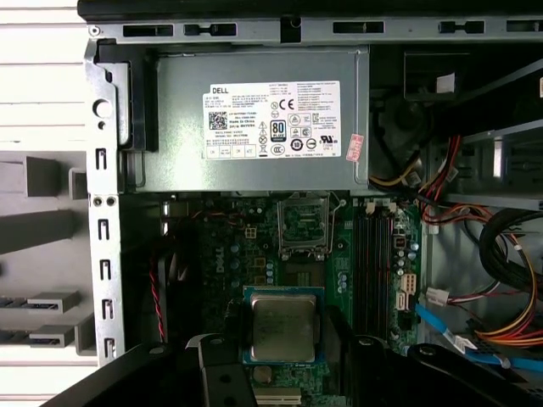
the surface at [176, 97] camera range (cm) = 19.0
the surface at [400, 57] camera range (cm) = 19.2
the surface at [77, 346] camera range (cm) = 31.9
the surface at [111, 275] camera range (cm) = 18.2
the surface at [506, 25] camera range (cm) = 17.8
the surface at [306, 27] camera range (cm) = 17.8
